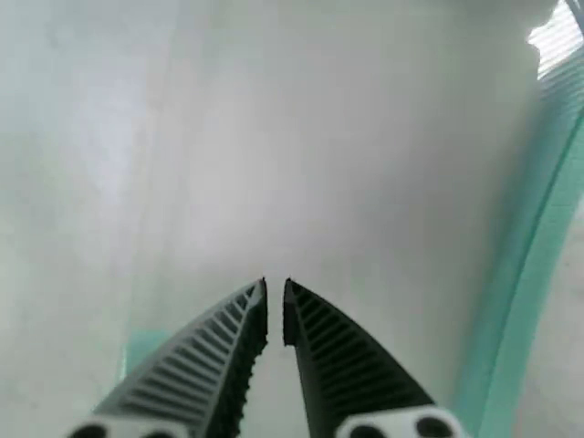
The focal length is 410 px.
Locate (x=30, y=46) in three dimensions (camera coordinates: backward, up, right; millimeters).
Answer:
(-160, 68, -102)

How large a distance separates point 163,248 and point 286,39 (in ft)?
0.31

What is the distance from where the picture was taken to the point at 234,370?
0.10 m

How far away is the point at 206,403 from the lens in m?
0.08

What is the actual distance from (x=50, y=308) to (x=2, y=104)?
0.280 ft

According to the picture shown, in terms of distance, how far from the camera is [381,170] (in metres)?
0.15

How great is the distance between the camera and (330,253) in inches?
6.34

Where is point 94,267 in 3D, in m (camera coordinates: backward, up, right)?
(-0.170, -0.019, -0.082)

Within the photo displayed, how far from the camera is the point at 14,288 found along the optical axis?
17.5cm

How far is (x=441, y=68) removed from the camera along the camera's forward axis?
5.87 inches

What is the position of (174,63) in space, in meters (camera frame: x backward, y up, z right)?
(-0.156, 0.059, -0.045)

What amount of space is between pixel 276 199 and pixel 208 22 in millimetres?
70

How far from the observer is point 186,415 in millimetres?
77

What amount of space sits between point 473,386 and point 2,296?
0.651ft

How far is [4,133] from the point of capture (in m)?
0.17

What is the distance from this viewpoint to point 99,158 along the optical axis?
0.538ft

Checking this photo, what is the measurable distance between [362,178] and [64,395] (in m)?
0.16

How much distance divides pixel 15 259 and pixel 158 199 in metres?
0.07
